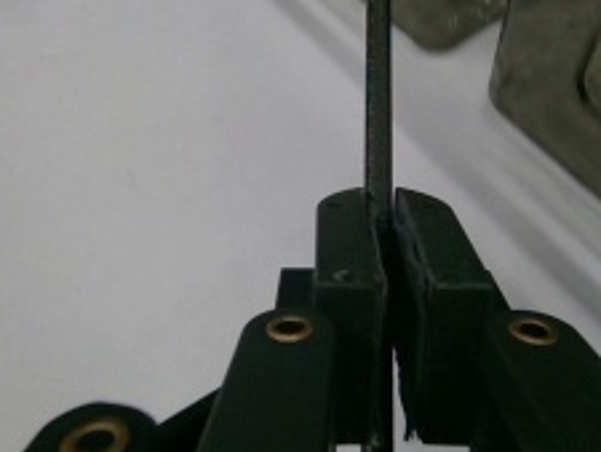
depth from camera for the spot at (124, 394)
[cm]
17.2 centimetres
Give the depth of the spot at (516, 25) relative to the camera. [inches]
6.5 inches
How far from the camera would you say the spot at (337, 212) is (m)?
0.094 metres
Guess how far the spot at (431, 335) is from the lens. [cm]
7.4 centimetres
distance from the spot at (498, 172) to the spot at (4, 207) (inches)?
6.9 inches
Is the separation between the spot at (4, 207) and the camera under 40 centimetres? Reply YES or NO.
YES
